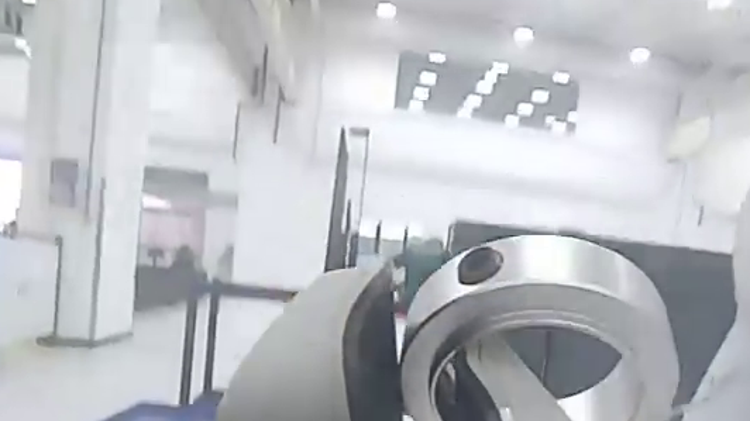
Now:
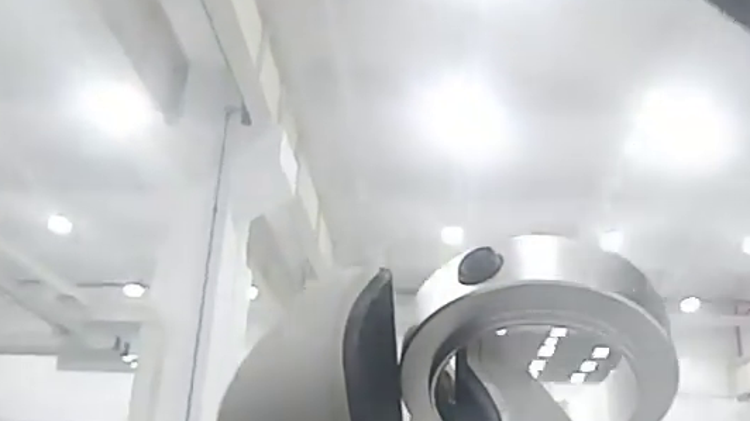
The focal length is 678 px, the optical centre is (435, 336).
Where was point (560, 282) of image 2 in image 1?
moved
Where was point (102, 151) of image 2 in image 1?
out of view
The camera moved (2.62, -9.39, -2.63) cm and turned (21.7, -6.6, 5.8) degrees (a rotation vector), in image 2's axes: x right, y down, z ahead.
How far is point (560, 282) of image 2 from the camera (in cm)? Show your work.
In image 1: it moved, so can't triangulate
Estimated depth ≈ 11.7 cm
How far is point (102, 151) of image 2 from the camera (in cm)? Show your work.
In image 1: out of view, so can't triangulate
Estimated depth ≈ 541.5 cm
